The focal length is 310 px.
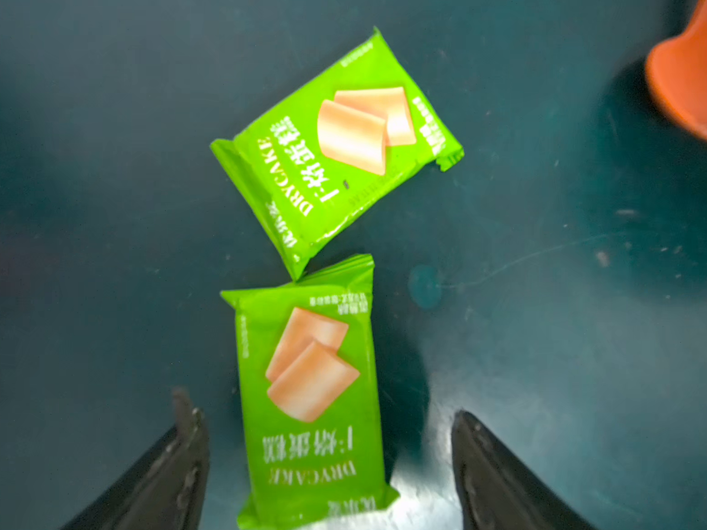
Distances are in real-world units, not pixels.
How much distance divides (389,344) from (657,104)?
0.131 metres

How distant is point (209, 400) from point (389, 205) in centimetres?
9.6

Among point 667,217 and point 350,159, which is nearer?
point 350,159

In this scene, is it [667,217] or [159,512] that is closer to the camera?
[159,512]

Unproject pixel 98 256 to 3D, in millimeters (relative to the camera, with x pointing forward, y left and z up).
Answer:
(110, 98, 3)

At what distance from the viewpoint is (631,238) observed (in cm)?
12.0

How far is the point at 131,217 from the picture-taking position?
111 mm

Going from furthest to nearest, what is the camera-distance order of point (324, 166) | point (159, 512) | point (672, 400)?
point (672, 400)
point (324, 166)
point (159, 512)

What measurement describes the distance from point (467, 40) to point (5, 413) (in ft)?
0.723

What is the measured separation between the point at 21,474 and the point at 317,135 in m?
0.159

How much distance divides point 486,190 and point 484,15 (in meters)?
0.064

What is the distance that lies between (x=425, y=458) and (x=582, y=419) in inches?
2.28

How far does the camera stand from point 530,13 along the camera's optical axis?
120 mm

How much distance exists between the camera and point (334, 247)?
11.4 centimetres

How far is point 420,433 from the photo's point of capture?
0.115 metres

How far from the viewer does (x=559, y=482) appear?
0.117 meters

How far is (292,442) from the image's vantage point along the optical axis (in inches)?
3.78

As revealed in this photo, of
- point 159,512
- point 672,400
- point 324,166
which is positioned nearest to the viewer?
point 159,512

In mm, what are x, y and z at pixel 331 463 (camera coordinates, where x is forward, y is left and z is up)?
(97, 8, -58)

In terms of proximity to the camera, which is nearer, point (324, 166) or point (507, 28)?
point (324, 166)

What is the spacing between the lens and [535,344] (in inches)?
4.63

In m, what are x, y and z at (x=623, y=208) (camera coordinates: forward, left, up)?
(0.120, -0.099, 0.020)

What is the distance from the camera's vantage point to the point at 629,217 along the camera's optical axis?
12.0cm
